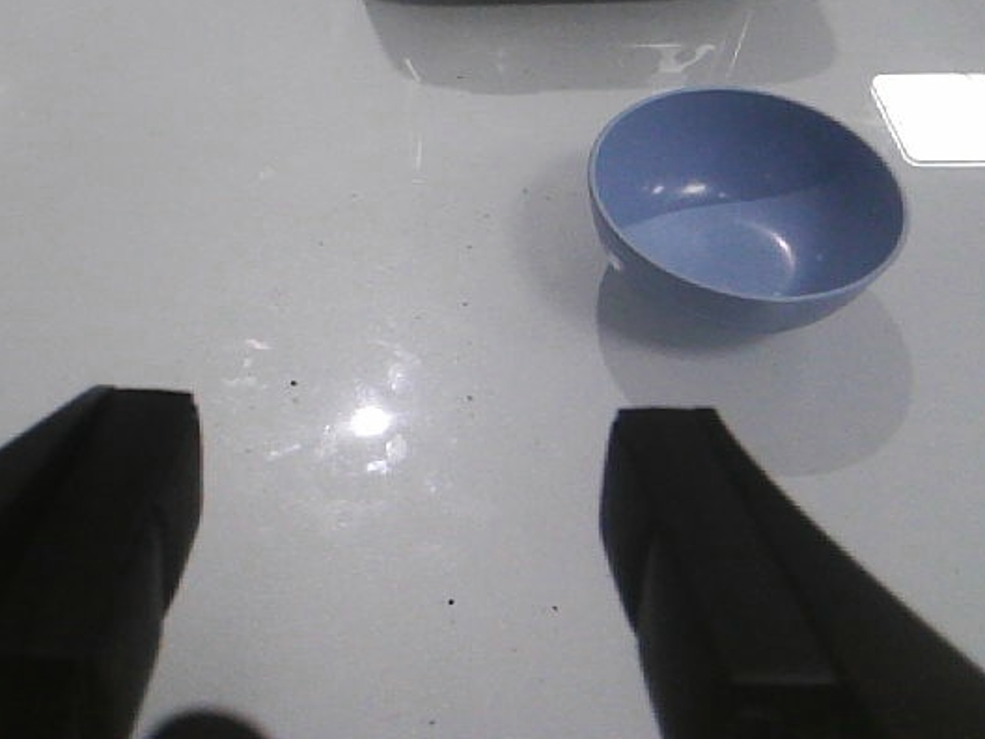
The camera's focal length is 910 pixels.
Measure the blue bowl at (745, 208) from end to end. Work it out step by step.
Physical size ≈ 13.1 cm
Opposite edges: (590, 157), (893, 258)
Apparent size = √((893 − 590)² + (258 − 157)²) = 319 px
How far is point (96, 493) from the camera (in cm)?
9.2
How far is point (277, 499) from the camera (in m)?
0.367
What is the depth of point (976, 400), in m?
0.393
